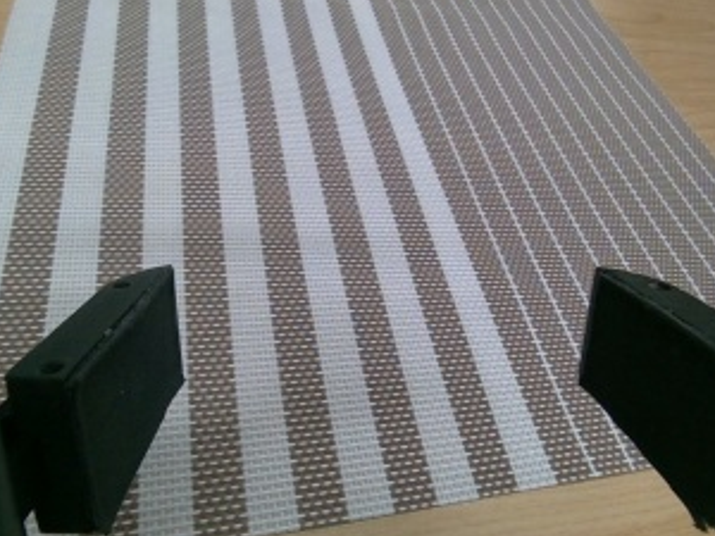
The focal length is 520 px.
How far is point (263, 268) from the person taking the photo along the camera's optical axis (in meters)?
0.151

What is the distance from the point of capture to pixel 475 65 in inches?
9.62

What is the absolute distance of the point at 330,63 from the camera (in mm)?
217

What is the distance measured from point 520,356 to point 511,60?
0.538ft

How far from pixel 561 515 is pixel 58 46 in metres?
0.221

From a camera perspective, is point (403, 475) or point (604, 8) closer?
point (403, 475)

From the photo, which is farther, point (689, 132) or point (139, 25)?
point (689, 132)

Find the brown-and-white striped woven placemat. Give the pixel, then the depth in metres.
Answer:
(332, 220), 0.168 metres

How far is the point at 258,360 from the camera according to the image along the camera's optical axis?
0.442ft

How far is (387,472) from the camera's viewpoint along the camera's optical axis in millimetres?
127

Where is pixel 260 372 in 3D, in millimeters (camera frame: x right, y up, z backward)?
(-25, -27, -133)

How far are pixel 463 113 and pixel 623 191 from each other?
0.073m

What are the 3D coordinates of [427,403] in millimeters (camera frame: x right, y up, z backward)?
(19, -36, -140)

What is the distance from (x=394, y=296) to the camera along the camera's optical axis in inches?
6.18

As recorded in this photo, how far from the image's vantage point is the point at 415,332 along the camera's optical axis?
0.152 metres

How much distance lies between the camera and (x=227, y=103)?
187 millimetres

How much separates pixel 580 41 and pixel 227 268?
0.803 ft
